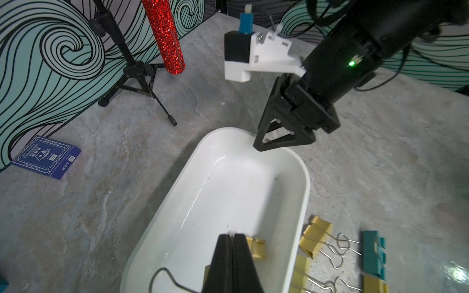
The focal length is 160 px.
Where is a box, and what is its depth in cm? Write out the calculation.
Position in the image: (47, 157)
Edges: (40, 173), (51, 139)
Apparent size = sqrt((51 - 40)^2 + (173 - 139)^2) = 36 px
Actual size ≈ 6.4 cm
Distance = focal length * actual size / apparent size = 160 * 6.4 / 36 = 28.4 cm
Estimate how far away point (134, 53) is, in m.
0.452
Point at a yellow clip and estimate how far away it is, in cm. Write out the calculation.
Position in the image: (311, 246)
Edges: (305, 252), (325, 220)
Apparent size = sqrt((325 - 305)^2 + (252 - 220)^2) = 38 px
Actual size ≈ 5.2 cm
Distance = focal length * actual size / apparent size = 160 * 5.2 / 38 = 21.9 cm
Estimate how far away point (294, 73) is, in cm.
17.6
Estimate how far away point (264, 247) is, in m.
0.234
